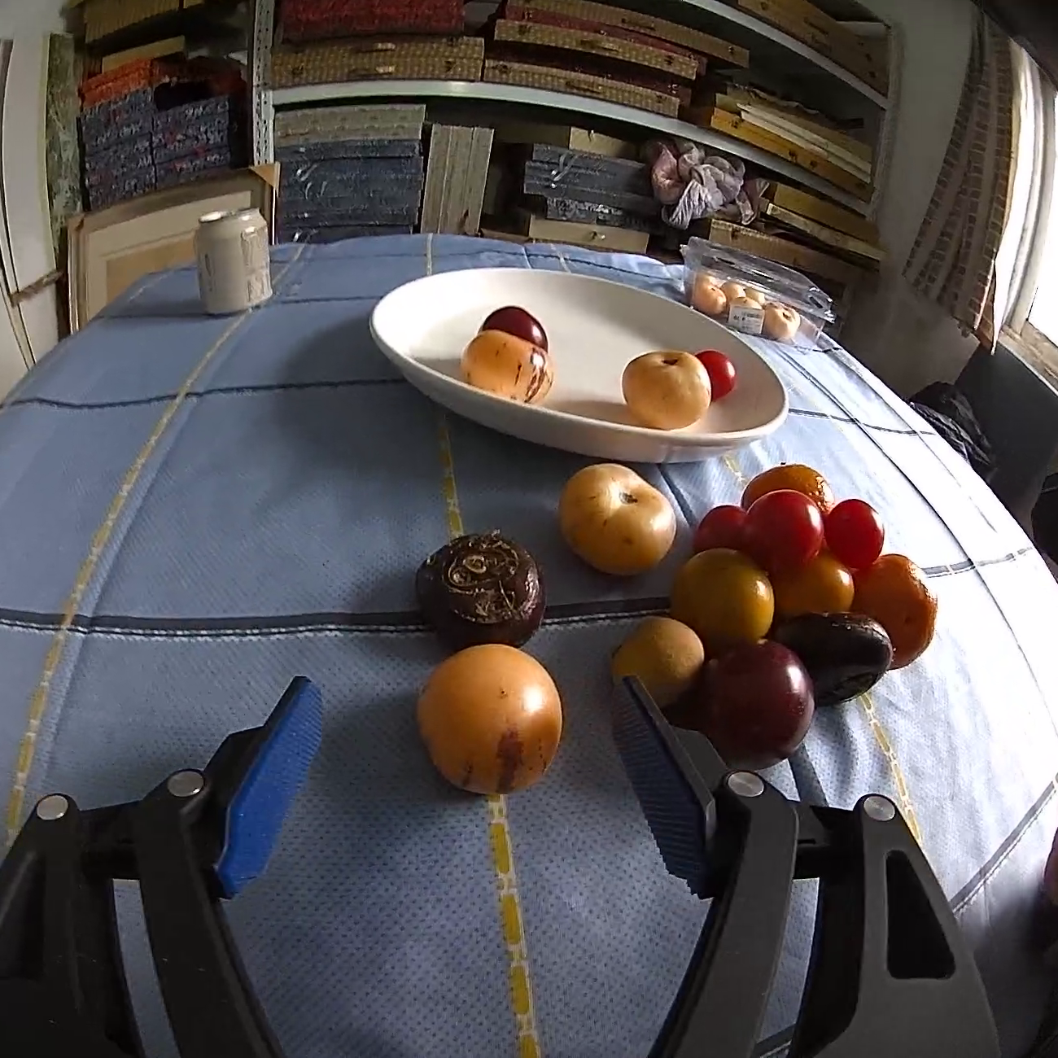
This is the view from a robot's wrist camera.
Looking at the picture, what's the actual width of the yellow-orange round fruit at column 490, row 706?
Approximately 3.6cm
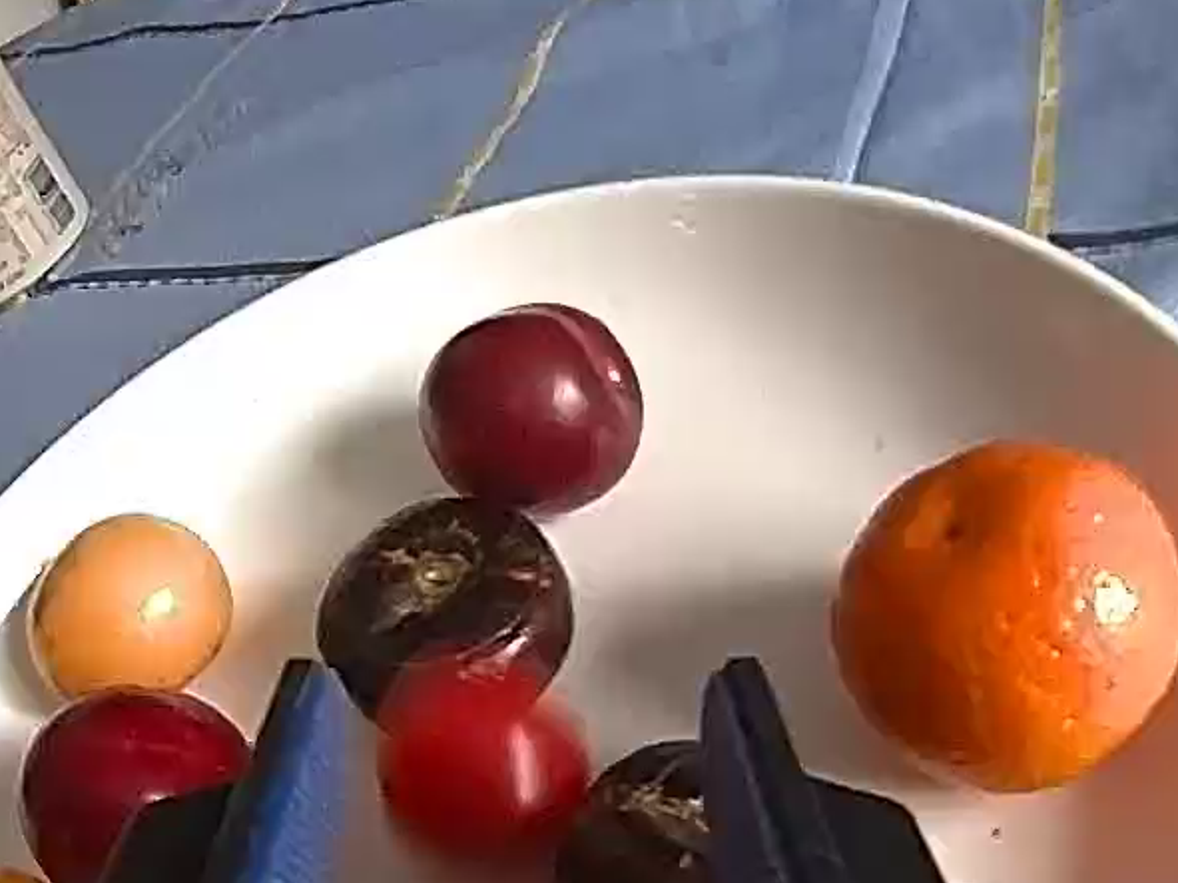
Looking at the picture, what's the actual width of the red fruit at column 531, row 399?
Approximately 3.8cm
